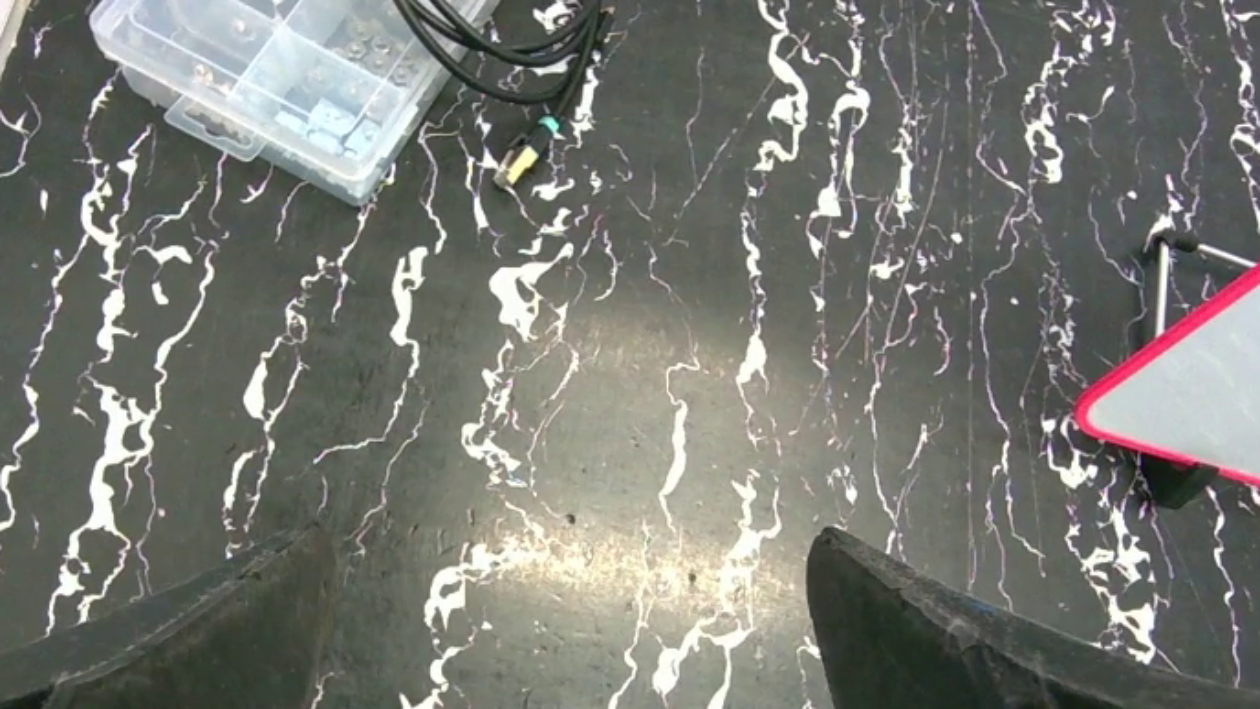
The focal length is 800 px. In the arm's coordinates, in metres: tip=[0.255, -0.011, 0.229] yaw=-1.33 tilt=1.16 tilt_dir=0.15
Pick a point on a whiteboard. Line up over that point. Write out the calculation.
Whiteboard: pixel (1238, 398)
Where the gripper would land: (477, 614)
Offset right in the picture ≈ 0.351 m
Offset up in the picture ≈ 0.099 m
Picture right, in the arm's axes = (cos(yaw), sin(yaw)) = (cos(-1.33), sin(-1.33)) = (0.238, -0.971)
Picture up, in the arm's axes = (-sin(yaw), cos(yaw)) = (0.971, 0.238)
Move = offset right × picture right + offset up × picture up = 0.351 × (0.238, -0.971) + 0.099 × (0.971, 0.238) = (0.180, -0.317) m
Goal = tip + move = (0.255, -0.011) + (0.180, -0.317) = (0.435, -0.328) m
Distance to move = √(0.180² + (-0.317)²) = 0.365 m
Lined up before moving (within 0.02 m)? 0.365 ≥ 0.02, so no
